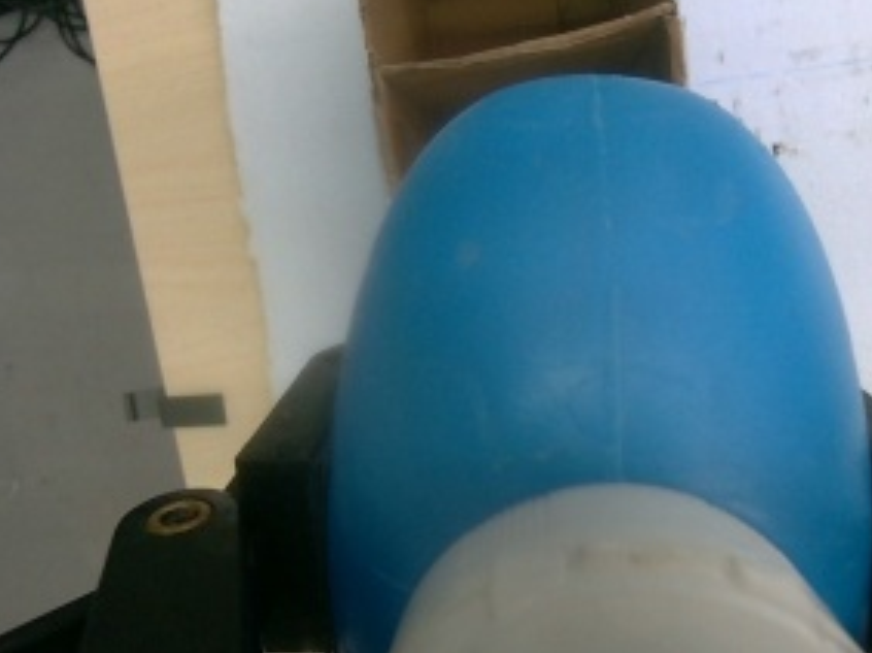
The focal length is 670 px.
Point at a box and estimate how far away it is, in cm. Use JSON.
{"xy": [474, 29], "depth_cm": 36.2}
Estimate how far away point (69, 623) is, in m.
0.067
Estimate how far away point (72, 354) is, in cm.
111.9
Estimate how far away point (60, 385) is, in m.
1.129
